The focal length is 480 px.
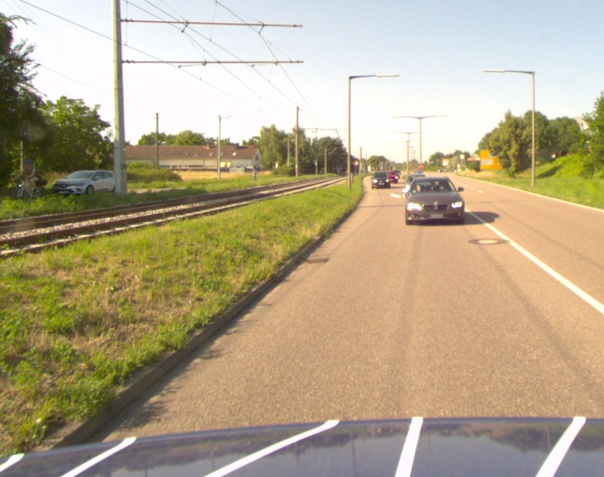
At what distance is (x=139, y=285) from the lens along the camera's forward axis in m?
6.27

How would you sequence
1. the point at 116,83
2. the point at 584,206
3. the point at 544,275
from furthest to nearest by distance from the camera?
the point at 116,83 → the point at 584,206 → the point at 544,275

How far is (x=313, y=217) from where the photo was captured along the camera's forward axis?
15.1m

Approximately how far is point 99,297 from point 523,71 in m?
33.9

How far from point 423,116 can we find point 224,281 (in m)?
59.8

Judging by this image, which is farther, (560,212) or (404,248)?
(560,212)

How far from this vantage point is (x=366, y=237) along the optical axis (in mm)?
12879

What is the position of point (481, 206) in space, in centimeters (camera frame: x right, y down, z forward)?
(829, -136, 2062)

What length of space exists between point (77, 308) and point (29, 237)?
798 centimetres

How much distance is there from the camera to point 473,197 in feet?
87.4

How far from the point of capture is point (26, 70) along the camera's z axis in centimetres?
2628

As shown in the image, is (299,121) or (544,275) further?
(299,121)

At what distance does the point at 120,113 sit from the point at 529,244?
57.9ft

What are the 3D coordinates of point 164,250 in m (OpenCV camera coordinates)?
(-1.91, 0.14, 8.02)

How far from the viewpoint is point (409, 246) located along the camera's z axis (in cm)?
1091

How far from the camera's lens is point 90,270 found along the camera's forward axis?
6.75 m

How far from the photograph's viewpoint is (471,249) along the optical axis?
32.7 feet

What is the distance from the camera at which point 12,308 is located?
5158mm

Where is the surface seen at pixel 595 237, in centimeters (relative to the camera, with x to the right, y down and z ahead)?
(718, 6, 1044)

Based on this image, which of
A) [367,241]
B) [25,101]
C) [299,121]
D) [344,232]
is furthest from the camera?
[299,121]

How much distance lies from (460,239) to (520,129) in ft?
192

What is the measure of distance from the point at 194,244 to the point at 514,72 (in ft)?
102

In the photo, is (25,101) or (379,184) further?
(379,184)
